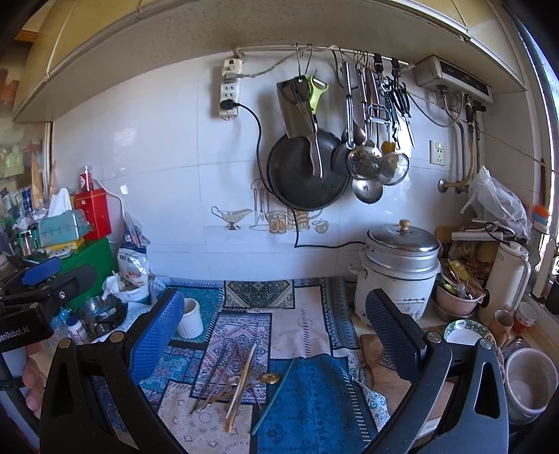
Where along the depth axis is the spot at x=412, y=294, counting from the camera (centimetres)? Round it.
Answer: about 45 centimetres
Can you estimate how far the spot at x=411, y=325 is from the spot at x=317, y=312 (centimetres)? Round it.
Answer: about 62 centimetres
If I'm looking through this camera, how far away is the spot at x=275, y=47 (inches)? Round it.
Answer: about 18 inches
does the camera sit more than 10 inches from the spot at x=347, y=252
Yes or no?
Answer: yes
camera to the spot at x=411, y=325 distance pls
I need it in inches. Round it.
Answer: about 3 inches
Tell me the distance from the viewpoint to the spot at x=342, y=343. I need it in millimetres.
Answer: about 504 millimetres
